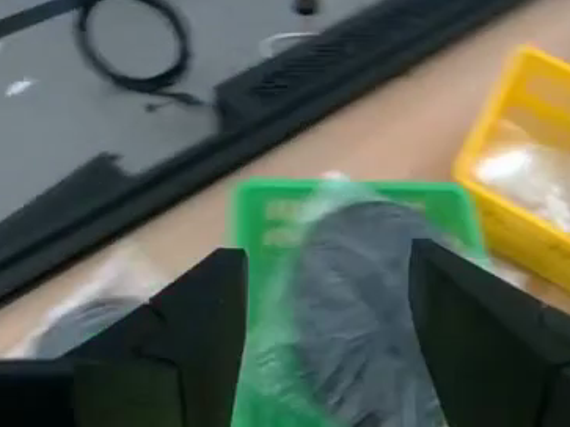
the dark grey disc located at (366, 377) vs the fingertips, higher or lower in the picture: Lower.
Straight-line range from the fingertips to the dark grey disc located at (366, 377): 114 millimeters.
